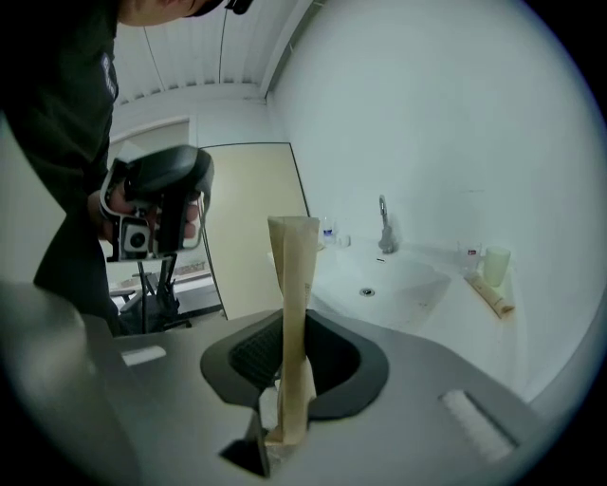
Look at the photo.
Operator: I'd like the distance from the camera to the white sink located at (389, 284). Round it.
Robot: About 48cm.
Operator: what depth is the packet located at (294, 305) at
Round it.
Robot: About 10cm.
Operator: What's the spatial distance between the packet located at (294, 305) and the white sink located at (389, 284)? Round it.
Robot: About 52cm.
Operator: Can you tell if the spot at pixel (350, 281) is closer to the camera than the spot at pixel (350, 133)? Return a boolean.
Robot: True
